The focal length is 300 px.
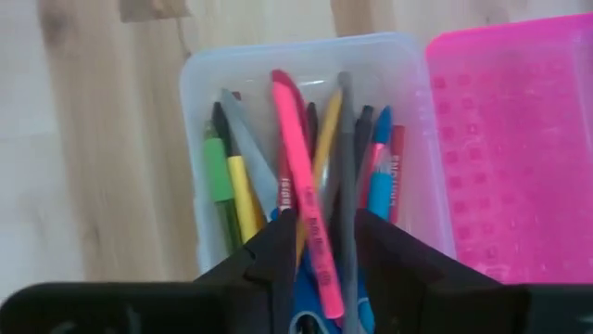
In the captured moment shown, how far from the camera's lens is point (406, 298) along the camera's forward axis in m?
0.067

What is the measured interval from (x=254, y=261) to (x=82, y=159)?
159 millimetres

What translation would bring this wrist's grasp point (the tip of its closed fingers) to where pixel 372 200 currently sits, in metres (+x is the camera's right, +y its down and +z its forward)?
(0.034, 0.000, 0.068)

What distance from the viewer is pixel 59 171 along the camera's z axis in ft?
0.565

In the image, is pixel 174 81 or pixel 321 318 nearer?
pixel 321 318

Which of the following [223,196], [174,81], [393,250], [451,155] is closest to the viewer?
[393,250]

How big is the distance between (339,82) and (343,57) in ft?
0.051

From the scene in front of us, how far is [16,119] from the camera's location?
17.0 centimetres

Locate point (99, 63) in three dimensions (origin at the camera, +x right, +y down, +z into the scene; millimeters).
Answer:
(-117, -63, 178)

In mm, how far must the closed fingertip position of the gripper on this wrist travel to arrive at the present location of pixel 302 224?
56

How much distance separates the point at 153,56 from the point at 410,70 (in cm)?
15.6

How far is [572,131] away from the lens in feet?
0.702

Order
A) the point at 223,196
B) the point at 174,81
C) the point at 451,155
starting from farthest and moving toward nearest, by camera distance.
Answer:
1. the point at 451,155
2. the point at 174,81
3. the point at 223,196

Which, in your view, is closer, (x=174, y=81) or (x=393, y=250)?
(x=393, y=250)

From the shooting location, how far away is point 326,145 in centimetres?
17.3

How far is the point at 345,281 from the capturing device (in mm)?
169

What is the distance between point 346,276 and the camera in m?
0.170

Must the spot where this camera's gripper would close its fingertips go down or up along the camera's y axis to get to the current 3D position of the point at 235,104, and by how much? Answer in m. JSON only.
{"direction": "up", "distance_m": 0.057}

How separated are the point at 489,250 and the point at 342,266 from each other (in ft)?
0.361

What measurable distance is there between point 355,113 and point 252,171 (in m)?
0.075

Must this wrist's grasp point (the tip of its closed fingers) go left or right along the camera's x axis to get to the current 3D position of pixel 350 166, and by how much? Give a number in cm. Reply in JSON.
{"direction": "right", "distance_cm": 2.2}

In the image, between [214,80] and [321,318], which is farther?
[214,80]

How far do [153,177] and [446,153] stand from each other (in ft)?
0.618

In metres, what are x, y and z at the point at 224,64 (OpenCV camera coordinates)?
(-0.044, -0.064, 0.185)

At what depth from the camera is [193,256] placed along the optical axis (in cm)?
18.1

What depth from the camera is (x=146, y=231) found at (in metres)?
0.178

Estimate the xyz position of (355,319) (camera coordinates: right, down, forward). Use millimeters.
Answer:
(32, 82, 164)
